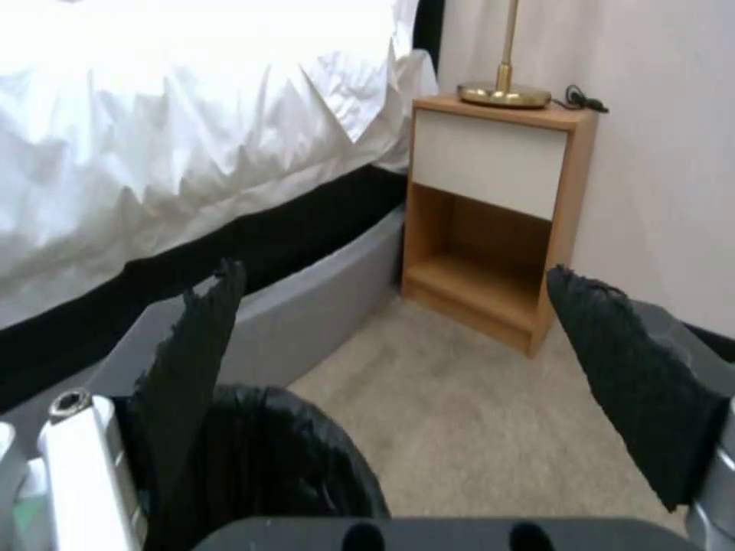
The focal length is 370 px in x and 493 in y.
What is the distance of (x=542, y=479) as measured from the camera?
67.8 centimetres

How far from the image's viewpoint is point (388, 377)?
0.869 meters

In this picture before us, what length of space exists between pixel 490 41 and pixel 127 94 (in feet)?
3.329

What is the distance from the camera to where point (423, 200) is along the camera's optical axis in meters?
1.104

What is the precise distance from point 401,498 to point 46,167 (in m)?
0.606

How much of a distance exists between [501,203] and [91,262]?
79.0 centimetres

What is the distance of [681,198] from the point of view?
93.7 centimetres

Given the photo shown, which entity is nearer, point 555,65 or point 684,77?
point 684,77

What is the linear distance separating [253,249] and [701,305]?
43.74 inches

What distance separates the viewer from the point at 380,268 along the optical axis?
1012 mm

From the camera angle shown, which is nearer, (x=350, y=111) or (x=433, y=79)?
(x=350, y=111)

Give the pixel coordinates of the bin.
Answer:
(292, 460)

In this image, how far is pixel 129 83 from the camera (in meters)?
0.483

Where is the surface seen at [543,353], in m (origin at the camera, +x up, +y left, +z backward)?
(-0.147, -0.453, -0.958)

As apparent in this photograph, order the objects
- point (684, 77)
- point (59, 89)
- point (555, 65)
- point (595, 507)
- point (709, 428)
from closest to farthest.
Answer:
1. point (709, 428)
2. point (59, 89)
3. point (595, 507)
4. point (684, 77)
5. point (555, 65)

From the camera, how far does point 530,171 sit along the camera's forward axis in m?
0.824

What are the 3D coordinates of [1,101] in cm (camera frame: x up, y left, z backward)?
(13.9, 38.5, -39.1)

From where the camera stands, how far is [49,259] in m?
0.434
